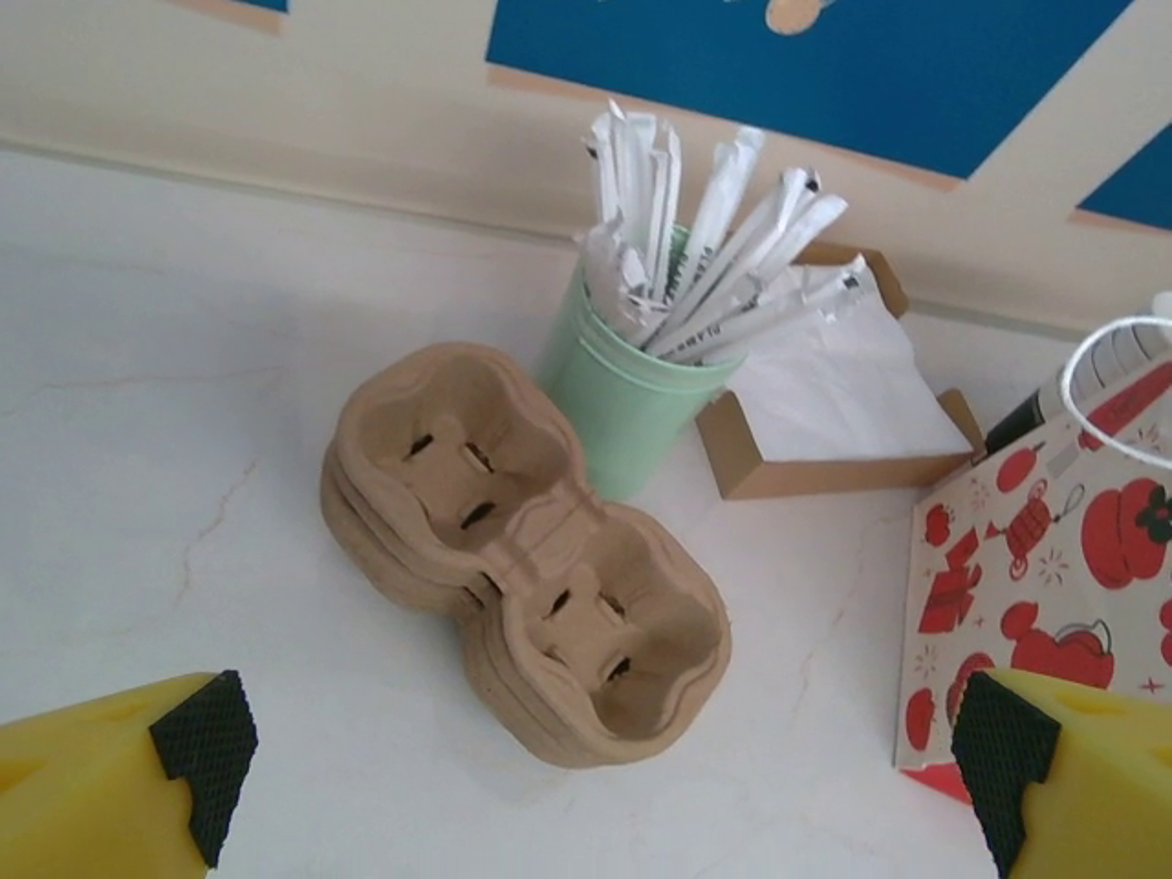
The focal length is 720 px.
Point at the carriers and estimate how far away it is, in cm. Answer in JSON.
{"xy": [531, 568], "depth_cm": 32.4}
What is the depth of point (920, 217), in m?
0.642
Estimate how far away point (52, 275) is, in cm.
44.6
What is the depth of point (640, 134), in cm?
36.4
